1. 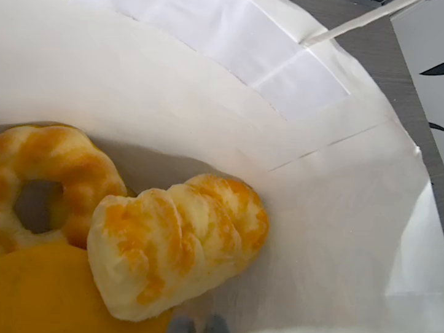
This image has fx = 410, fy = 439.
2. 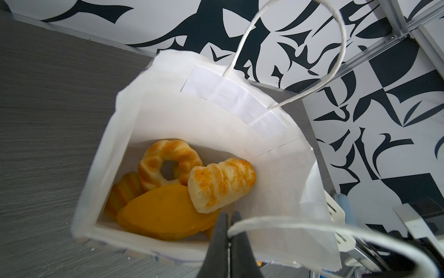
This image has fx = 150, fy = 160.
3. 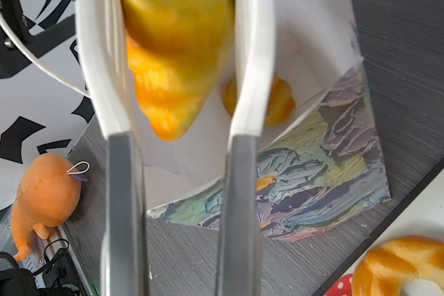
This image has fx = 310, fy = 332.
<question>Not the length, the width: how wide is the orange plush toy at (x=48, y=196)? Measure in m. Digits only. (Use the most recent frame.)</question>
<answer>0.093</answer>
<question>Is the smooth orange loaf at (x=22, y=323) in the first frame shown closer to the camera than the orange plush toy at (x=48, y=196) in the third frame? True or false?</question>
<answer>true</answer>
